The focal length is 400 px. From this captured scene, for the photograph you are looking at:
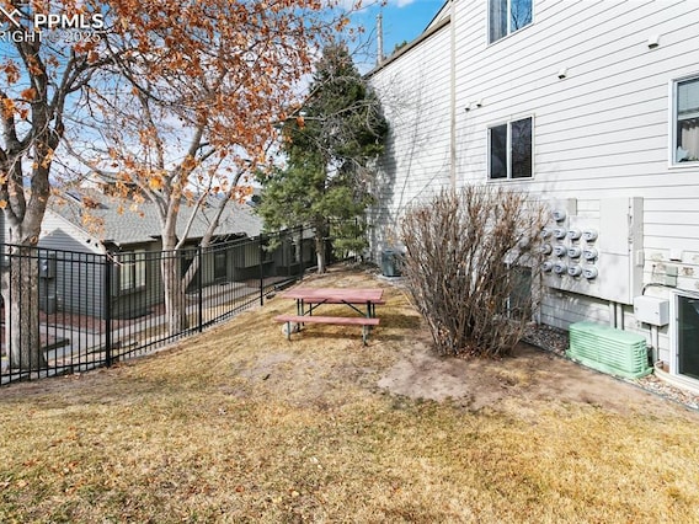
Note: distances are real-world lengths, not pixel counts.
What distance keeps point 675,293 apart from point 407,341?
12.2 feet

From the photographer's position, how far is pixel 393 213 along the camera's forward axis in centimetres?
1347

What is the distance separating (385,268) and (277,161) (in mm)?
5005

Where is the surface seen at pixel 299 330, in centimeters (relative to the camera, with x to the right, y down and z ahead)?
(-94, 128, 759)

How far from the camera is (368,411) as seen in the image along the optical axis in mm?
4563

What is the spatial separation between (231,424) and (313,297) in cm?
328

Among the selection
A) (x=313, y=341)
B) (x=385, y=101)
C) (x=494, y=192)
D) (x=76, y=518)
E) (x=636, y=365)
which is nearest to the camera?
(x=76, y=518)

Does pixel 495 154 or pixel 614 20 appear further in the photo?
pixel 495 154

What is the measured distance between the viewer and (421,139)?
11737 mm

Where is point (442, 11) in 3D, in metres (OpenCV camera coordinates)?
(3.41, -9.21, 14.94)

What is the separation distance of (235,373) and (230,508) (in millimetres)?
3151

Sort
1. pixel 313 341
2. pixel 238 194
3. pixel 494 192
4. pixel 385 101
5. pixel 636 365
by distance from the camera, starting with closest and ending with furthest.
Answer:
pixel 636 365, pixel 313 341, pixel 494 192, pixel 238 194, pixel 385 101

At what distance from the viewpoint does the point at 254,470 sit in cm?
337

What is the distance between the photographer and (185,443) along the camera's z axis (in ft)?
12.2

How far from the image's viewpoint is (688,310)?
5.33 meters

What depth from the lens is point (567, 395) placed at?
490 cm

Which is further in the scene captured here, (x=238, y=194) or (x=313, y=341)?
(x=238, y=194)

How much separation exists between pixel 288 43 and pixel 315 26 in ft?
2.58

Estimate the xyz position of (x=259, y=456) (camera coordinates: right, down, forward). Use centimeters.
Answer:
(-81, 173, 359)

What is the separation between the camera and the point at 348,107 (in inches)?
502

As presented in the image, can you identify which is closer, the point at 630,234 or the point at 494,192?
the point at 630,234

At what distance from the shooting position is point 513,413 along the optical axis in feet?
14.6

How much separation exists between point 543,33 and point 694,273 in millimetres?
4797
